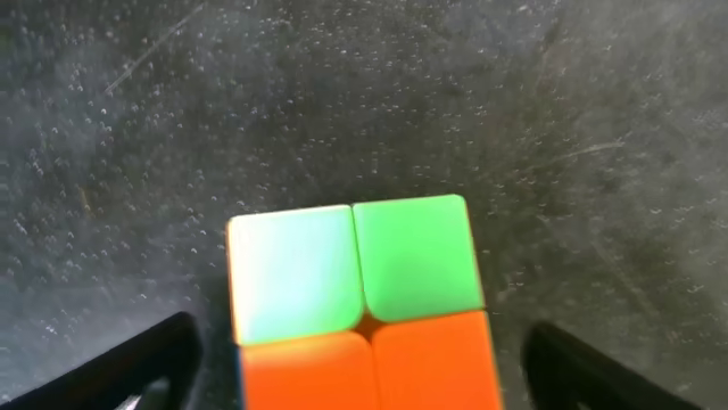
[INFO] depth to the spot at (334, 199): 12.8 cm.
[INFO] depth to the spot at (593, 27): 15.9 cm.
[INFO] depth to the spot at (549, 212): 13.7 cm.
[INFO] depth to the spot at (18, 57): 12.6 cm.
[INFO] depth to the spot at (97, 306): 11.2 cm.
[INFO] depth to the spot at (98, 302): 11.2 cm.
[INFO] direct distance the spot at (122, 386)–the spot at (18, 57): 12.6 cm.
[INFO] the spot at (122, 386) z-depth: 6.7 cm.
